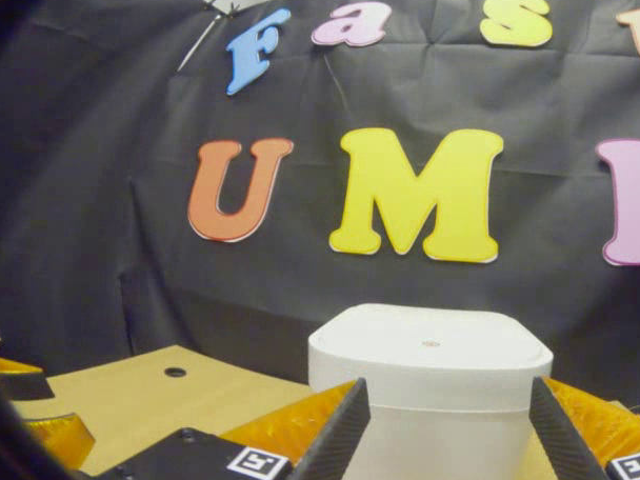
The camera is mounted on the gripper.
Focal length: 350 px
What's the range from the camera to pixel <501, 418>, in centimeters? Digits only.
19.1
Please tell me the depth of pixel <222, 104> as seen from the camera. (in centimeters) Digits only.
91.0
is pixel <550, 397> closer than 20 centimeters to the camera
yes
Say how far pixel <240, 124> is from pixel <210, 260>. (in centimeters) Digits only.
40.3
